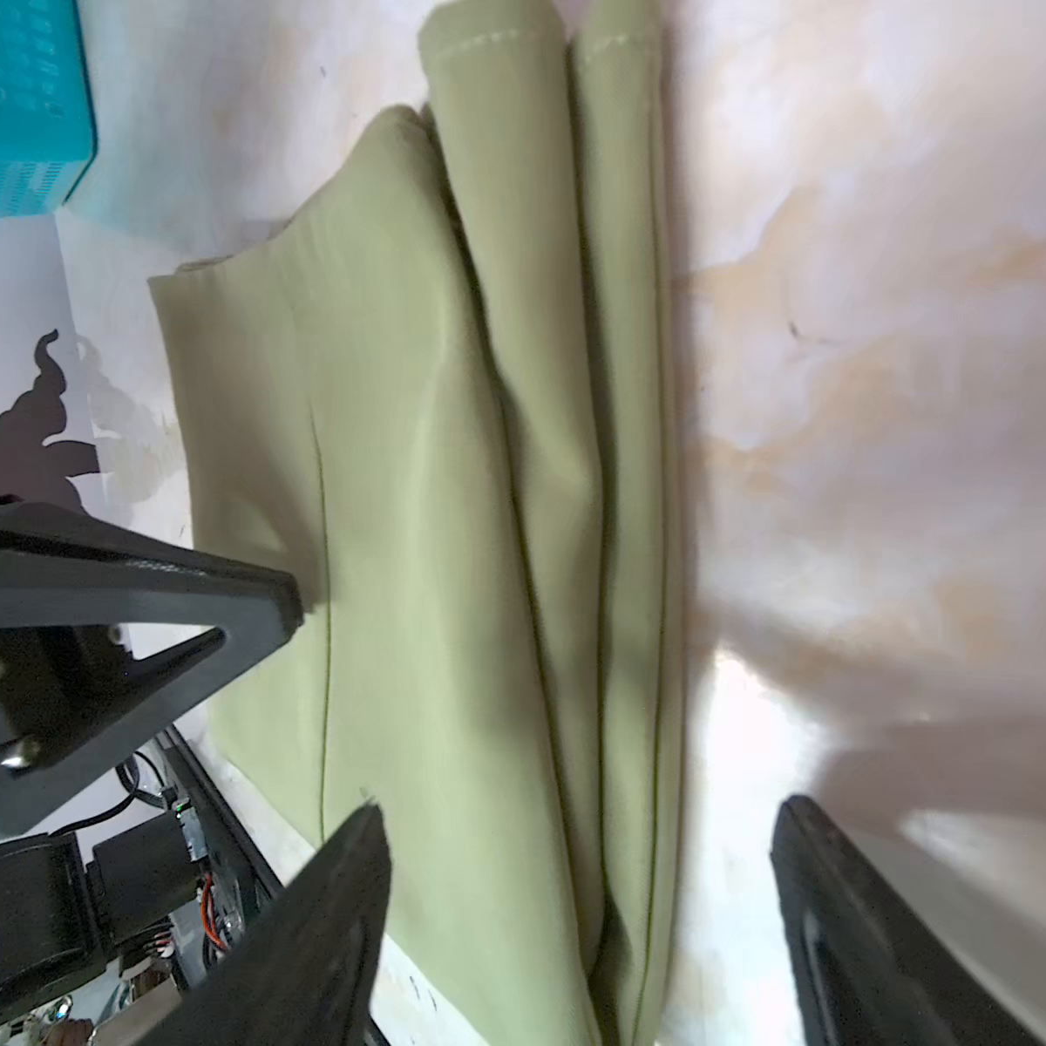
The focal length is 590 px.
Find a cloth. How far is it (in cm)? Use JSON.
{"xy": [472, 495], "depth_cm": 11.4}
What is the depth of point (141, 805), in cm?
53.0
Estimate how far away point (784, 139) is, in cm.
8.6
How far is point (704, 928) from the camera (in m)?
0.12
